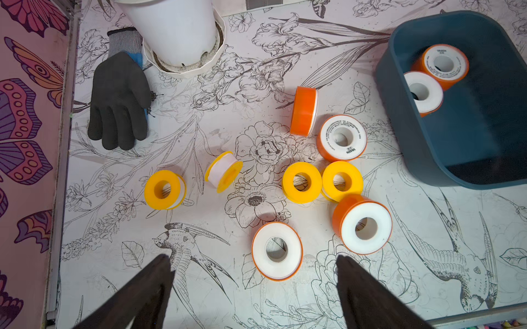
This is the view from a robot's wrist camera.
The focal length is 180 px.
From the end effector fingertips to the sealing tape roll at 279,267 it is 18.5cm.
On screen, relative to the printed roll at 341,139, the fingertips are lower.
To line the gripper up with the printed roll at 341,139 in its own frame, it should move 14.5cm right and 2.2cm down.
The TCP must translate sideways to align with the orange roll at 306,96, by 7.5cm right.
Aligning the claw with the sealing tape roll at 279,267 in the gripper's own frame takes 3.3cm right and 15.0cm down.
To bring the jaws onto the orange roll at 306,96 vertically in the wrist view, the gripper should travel 4.5cm up.
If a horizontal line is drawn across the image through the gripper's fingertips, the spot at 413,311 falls below it.
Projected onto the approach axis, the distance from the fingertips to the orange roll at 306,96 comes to 21.9cm.
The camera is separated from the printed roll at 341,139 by 31.1cm.
